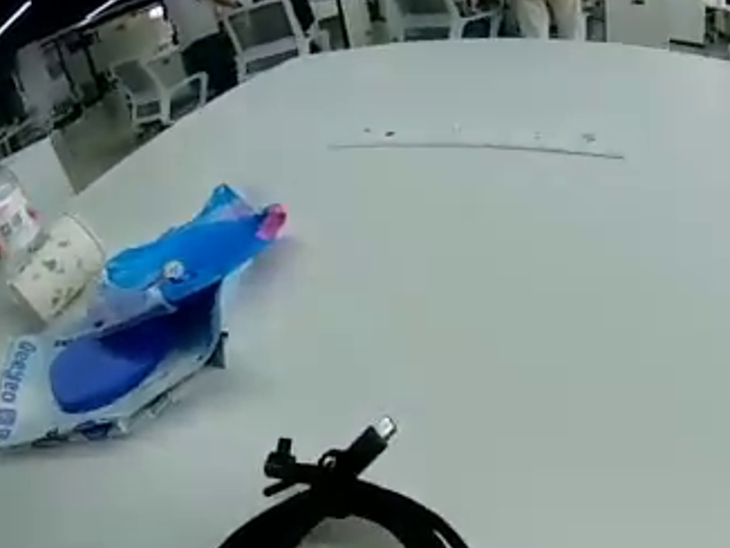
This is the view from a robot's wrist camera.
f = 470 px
Measured from the camera, the thin strip at (482, 142) is 0.416 meters away.
The surface at (543, 325) has a depth from the camera of 0.223 meters.
The distance from the camera to the surface at (413, 285) is 0.270 meters.
The depth at the surface at (285, 57) is 2.712 meters.
The distance from the camera to the surface at (614, 74) is 0.570 meters.
